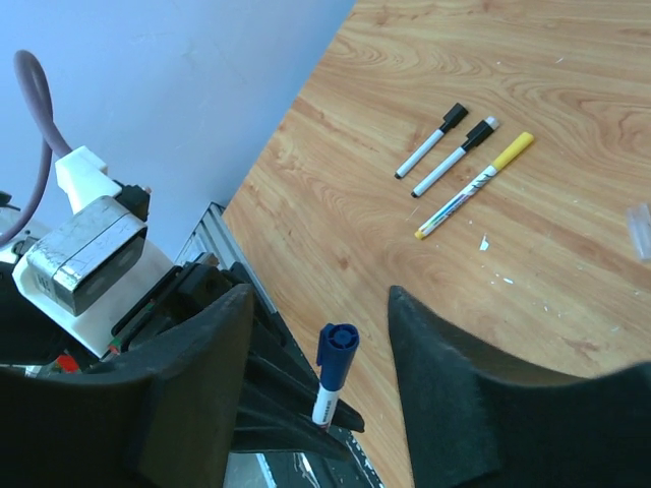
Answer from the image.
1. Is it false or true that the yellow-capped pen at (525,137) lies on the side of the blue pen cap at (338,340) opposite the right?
false
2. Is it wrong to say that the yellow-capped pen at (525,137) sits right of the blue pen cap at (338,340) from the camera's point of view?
no
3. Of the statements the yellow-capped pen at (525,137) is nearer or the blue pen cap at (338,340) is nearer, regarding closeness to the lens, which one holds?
the blue pen cap is nearer
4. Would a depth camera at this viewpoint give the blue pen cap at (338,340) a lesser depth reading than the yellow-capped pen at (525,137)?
yes
